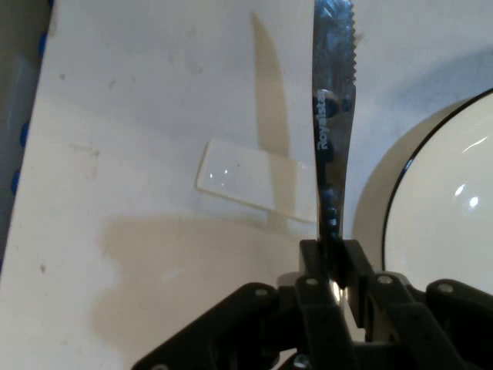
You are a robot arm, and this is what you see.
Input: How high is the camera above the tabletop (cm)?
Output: approximately 27.8 centimeters
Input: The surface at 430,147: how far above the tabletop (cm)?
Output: approximately 3.0 centimeters
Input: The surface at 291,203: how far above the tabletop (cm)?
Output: approximately 1.5 centimeters
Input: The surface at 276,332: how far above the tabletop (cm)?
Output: approximately 14.6 centimeters
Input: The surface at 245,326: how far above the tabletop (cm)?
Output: approximately 15.6 centimeters
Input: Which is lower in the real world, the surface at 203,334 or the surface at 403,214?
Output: the surface at 403,214
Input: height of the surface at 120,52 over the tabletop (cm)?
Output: approximately 0.0 centimeters
